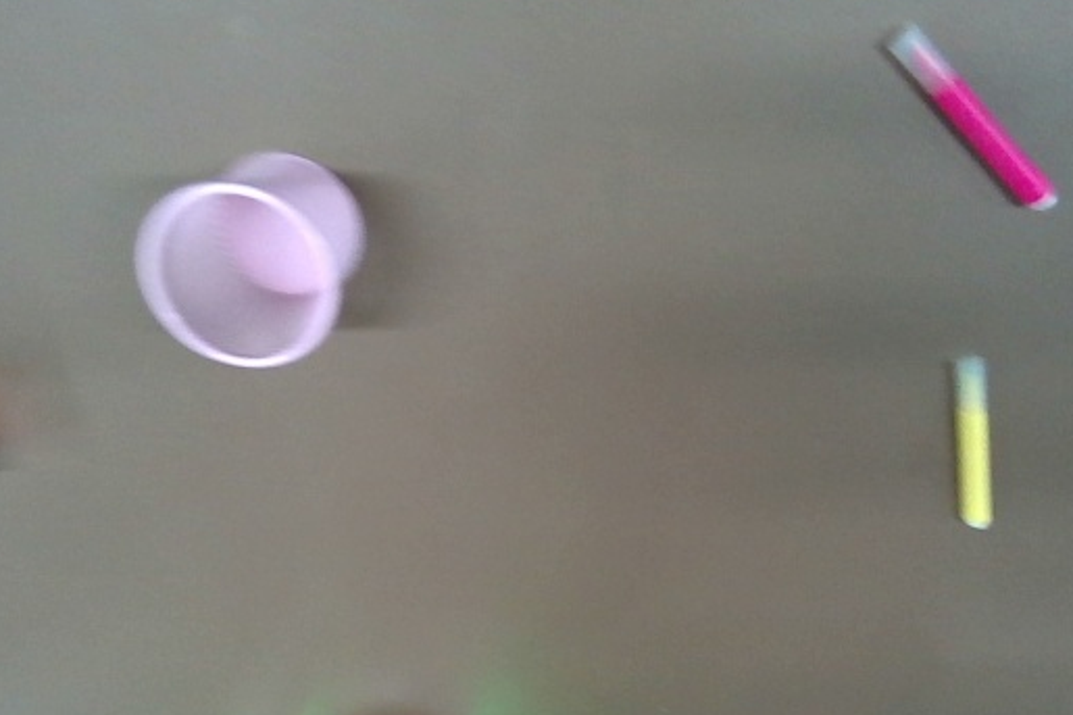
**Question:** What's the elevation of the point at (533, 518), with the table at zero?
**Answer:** about 0.0 centimetres

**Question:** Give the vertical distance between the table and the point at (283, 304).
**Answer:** about 2.1 centimetres

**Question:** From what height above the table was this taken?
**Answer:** about 47.6 centimetres

